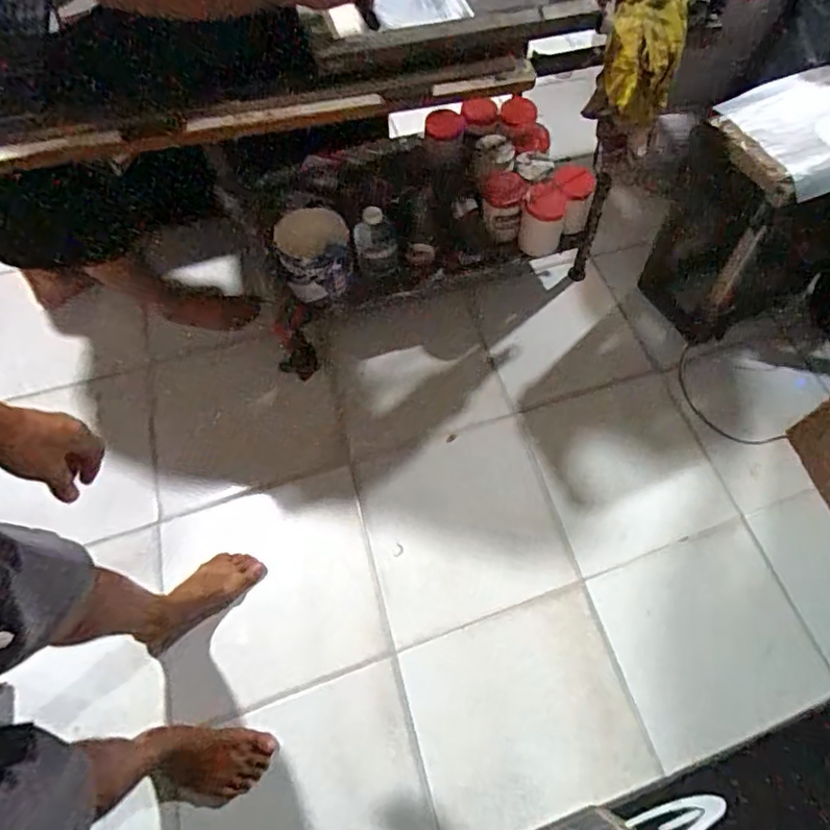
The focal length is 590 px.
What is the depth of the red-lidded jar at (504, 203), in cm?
145.9
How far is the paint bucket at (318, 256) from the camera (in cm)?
129.4
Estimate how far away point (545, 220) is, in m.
1.413
